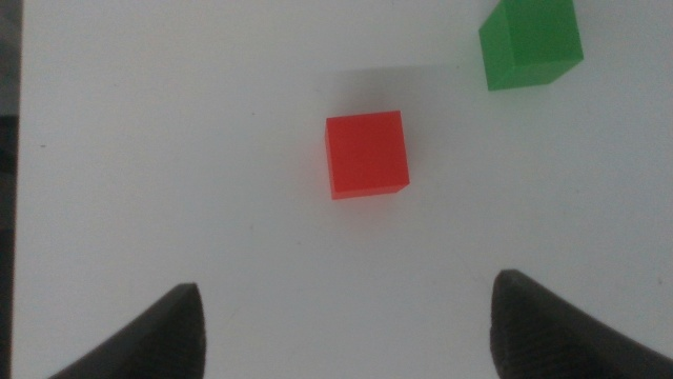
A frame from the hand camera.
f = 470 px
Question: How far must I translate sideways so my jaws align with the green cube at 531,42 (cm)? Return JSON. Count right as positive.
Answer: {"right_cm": 12.8}

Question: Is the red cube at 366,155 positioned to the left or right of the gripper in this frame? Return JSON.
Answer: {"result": "right"}

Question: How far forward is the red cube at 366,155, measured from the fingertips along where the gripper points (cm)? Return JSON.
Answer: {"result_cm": 19.2}

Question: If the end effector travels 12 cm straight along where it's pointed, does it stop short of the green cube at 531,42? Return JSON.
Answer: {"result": true}

